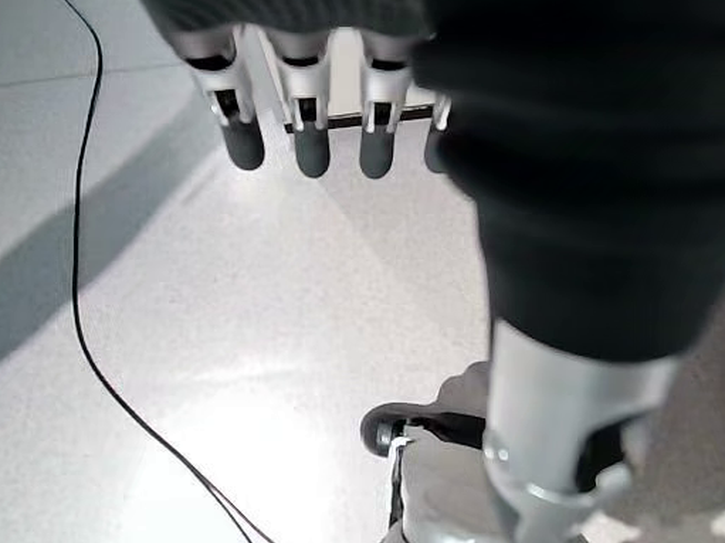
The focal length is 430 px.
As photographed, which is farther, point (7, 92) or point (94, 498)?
point (7, 92)

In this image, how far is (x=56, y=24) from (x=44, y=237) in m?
0.396

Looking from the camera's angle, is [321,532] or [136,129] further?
[136,129]

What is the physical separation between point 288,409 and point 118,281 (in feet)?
1.026

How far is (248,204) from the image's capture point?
0.638 metres

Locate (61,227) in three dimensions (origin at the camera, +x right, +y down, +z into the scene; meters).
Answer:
(-0.451, -0.064, 0.648)

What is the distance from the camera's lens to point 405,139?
65.5 cm

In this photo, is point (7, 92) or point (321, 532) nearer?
point (321, 532)

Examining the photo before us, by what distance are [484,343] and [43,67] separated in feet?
2.744

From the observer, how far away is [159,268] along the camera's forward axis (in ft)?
2.017

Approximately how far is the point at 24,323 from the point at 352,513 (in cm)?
52.9

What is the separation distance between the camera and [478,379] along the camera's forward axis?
53.1 centimetres

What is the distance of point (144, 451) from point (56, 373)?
17.4 cm

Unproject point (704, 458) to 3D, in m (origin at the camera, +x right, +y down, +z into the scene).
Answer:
(0.382, 0.211, 0.486)

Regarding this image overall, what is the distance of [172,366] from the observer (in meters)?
0.565

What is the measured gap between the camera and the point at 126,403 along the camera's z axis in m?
0.553

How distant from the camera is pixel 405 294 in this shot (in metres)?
0.575

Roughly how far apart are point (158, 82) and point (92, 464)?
58.2 cm

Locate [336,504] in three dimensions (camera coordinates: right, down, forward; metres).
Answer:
(-0.030, 0.278, 0.490)

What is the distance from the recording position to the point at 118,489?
51.5cm

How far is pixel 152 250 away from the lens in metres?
0.625
